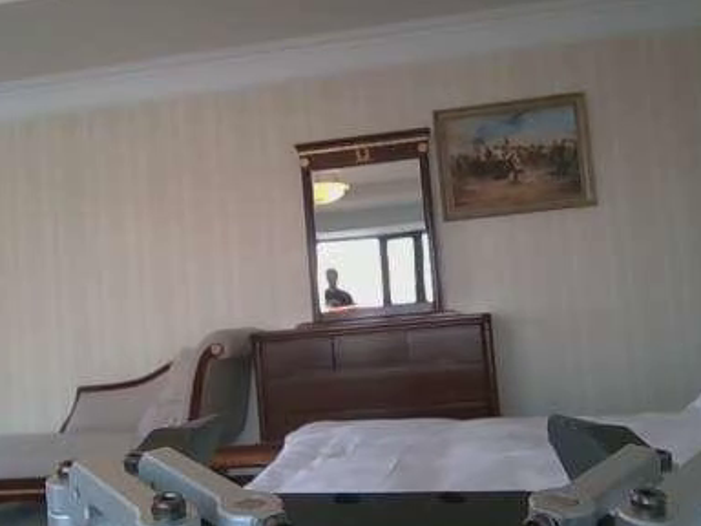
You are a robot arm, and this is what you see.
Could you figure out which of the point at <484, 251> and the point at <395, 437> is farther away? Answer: The point at <484, 251> is the more distant one.
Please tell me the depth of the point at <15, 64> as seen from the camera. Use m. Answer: It's roughly 3.93m from the lens.
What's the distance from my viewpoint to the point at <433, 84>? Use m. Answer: 3.86m.
